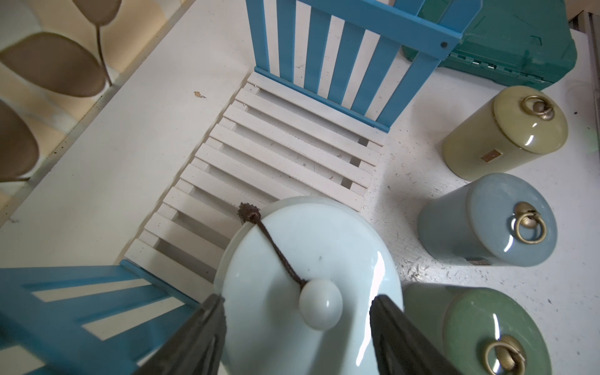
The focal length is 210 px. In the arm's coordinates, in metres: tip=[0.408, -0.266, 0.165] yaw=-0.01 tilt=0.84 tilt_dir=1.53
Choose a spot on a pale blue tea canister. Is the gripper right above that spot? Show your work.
Pale blue tea canister: at (308, 253)
Going straight down, the gripper lands at: (299, 304)
Gap right in the picture ≈ 0.006 m
Gap up in the picture ≈ 0.022 m
Picture right, in the arm's axes = (cos(yaw), sin(yaw)) = (cos(-0.01), sin(-0.01)) = (1.000, -0.010)
Picture up, in the arm's axes = (-sin(yaw), cos(yaw)) = (0.010, 1.000)
Move = gap right * picture right + gap up * picture up = 0.006 * (1.000, -0.010) + 0.022 * (0.010, 1.000) = (0.006, 0.022) m
New position = tip + move = (0.408, -0.266) + (0.006, 0.022) = (0.414, -0.244) m
Length of the move = sqrt(0.006^2 + 0.022^2) = 0.023 m
Lined up (within 0.02 m)? 0.023 >= 0.02, so no
